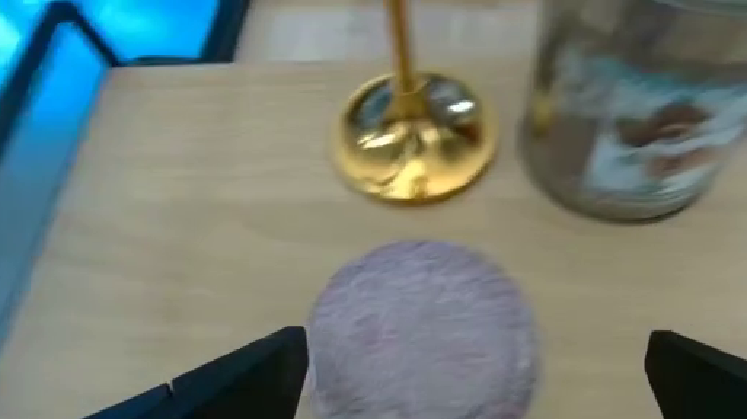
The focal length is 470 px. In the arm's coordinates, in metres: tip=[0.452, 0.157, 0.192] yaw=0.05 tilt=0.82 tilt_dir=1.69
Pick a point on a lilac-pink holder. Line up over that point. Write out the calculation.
Lilac-pink holder: pixel (420, 357)
Spot straight below the gripper: (474, 356)
Error right in the image ≈ -0.013 m
Error up in the image ≈ 0.001 m
Image right, in the arm's axes = (cos(yaw), sin(yaw)) = (cos(0.05), sin(0.05)) = (0.999, 0.050)
Image up, in the arm's axes = (-sin(yaw), cos(yaw)) = (-0.050, 0.999)
Move = error right · image right + error up · image up = -0.013 · (0.999, 0.050) + 0.001 · (-0.050, 0.999) = (-0.013, 0.000) m
New position = tip + move = (0.452, 0.157) + (-0.013, 0.000) = (0.439, 0.157) m
Length of the move = √((-0.013)² + 0.000²) = 0.013 m
Lined up before the move (within 0.02 m)? 0.013 < 0.02, so yes
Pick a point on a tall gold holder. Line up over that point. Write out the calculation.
Tall gold holder: pixel (411, 131)
Spot straight below the gripper: (474, 356)
Error right in the image ≈ -0.019 m
Error up in the image ≈ 0.095 m
Image right, in the arm's axes = (cos(yaw), sin(yaw)) = (cos(0.05), sin(0.05)) = (0.999, 0.050)
Image up, in the arm's axes = (-sin(yaw), cos(yaw)) = (-0.050, 0.999)
Move = error right · image right + error up · image up = -0.019 · (0.999, 0.050) + 0.095 · (-0.050, 0.999) = (-0.024, 0.094) m
New position = tip + move = (0.452, 0.157) + (-0.024, 0.094) = (0.428, 0.251) m
Length of the move = √((-0.024)² + 0.094²) = 0.097 m
Lined up before the move (within 0.02 m)? 0.097 ≥ 0.02, so no
